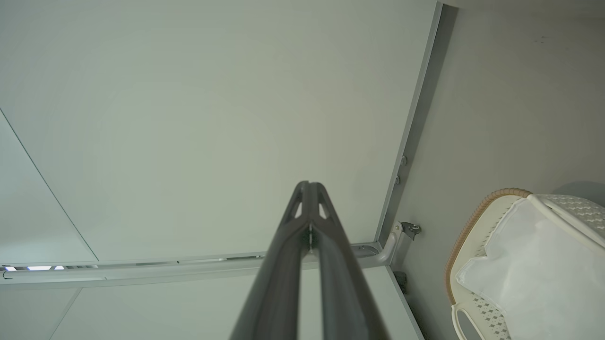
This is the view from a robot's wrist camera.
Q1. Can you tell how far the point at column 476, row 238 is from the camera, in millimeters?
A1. That's 419 mm.

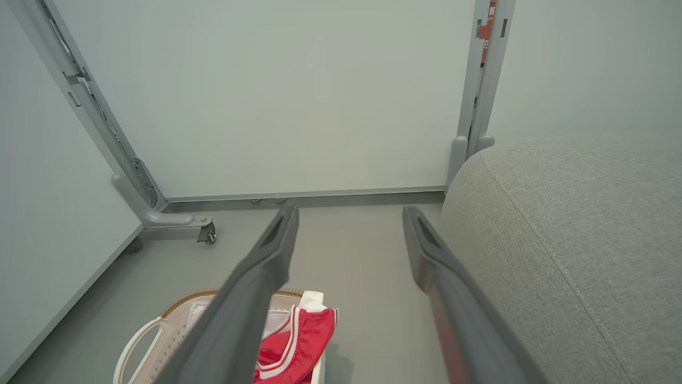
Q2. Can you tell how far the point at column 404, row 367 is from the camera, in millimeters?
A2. That's 488 mm.

